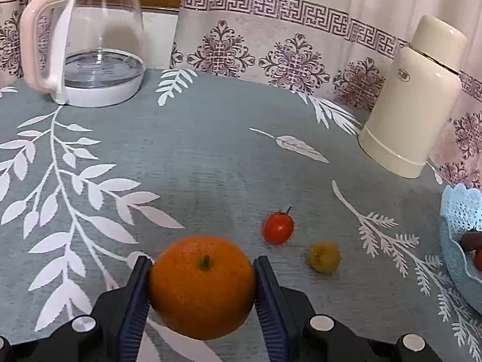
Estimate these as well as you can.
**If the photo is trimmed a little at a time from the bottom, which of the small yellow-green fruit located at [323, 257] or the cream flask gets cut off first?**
The small yellow-green fruit

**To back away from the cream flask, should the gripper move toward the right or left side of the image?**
Left

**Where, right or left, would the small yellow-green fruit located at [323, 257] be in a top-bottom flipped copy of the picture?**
Right

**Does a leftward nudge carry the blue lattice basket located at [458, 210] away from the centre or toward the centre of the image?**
Toward the centre

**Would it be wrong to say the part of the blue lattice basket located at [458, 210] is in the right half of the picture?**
No

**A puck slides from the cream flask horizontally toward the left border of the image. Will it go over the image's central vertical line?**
Yes

